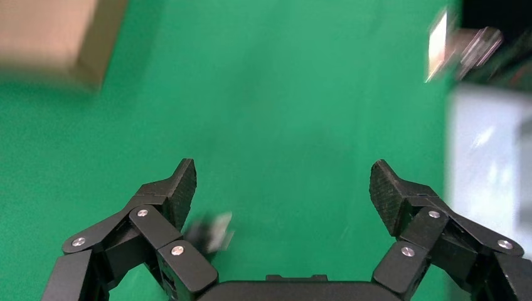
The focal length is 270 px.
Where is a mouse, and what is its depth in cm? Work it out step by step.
Position in the image: (209, 230)
Edges: (199, 218), (228, 244)
Size in pixels = √((228 − 199)² + (244 − 218)²) = 39 px
Physical size ≈ 3.8 cm
Distance = focal length × physical size ÷ size in pixels = 270 × 3.8 ÷ 39 = 26.3 cm
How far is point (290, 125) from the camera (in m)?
0.29
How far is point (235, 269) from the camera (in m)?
0.27
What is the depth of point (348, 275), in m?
0.27
